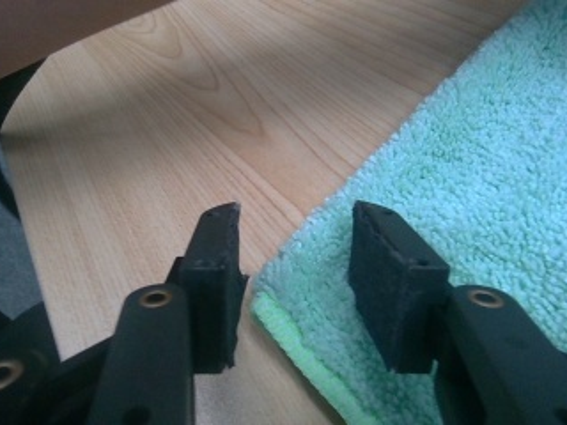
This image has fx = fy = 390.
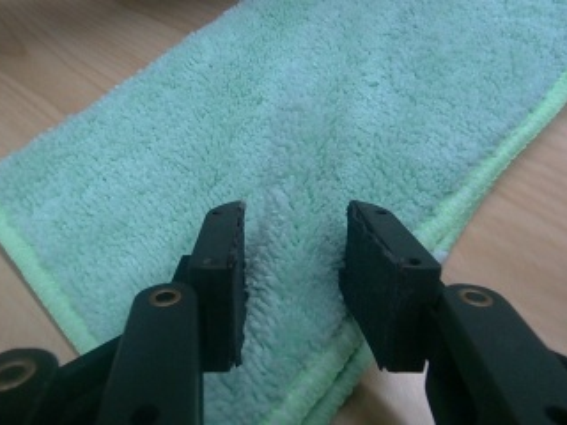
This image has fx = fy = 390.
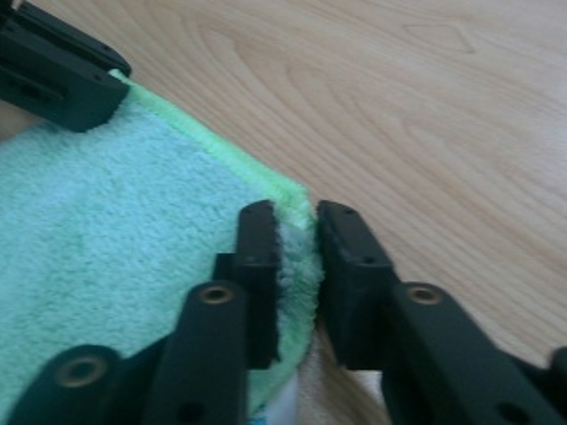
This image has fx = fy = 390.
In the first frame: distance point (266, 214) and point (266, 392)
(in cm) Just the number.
5.6

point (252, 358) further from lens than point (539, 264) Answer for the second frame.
no

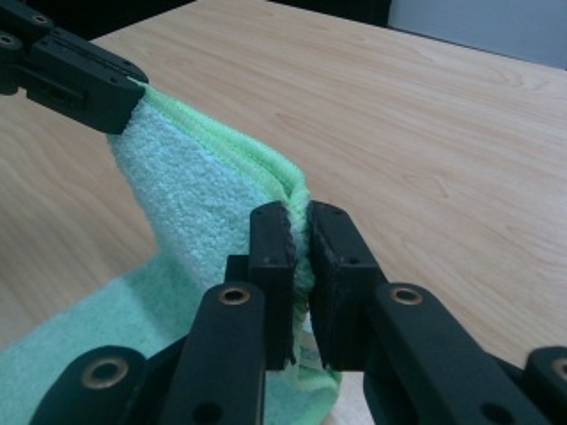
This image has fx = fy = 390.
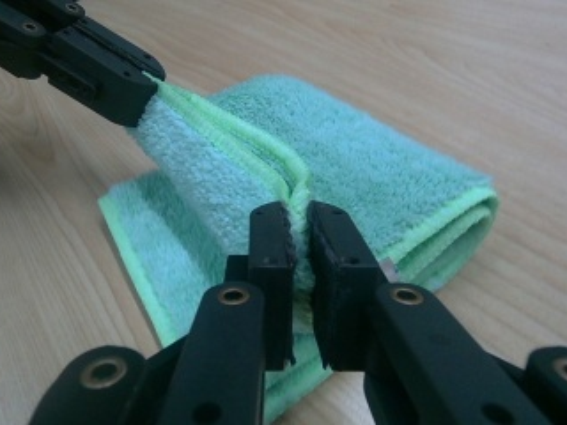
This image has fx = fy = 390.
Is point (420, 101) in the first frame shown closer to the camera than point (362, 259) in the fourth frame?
no

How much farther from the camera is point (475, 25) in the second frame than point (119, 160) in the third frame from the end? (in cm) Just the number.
4.3

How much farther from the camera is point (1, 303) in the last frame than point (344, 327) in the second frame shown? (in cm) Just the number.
7.0

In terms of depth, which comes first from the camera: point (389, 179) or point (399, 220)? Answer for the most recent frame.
point (399, 220)

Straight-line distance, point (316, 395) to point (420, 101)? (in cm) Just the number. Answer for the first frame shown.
10.9

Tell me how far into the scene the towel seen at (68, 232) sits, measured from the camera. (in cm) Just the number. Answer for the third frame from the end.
9.8

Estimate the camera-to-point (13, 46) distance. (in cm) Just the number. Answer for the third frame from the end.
11.3

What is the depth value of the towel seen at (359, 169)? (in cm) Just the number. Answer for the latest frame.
14.5

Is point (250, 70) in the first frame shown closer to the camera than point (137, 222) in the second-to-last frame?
yes

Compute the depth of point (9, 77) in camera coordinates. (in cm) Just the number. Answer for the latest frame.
31.9

